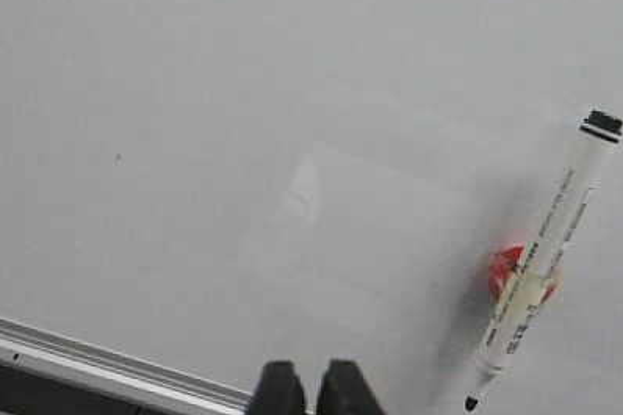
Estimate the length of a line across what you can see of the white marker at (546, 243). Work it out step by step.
Actual span ≈ 13.4 cm
Edge pixels: (469, 408), (608, 114)
Apparent span = √((608 - 469)² + (408 - 114)²) = 325 px
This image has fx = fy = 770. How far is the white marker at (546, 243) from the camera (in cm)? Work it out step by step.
Depth = focal length · actual span / apparent span = 770 · 13.4 / 325 = 31.7 cm
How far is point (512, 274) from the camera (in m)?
0.315
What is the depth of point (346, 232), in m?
0.325
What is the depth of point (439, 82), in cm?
30.8
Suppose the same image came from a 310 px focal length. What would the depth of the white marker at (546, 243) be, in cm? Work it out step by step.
Depth = focal length · actual span / apparent span = 310 · 13.4 / 325 = 12.8 cm
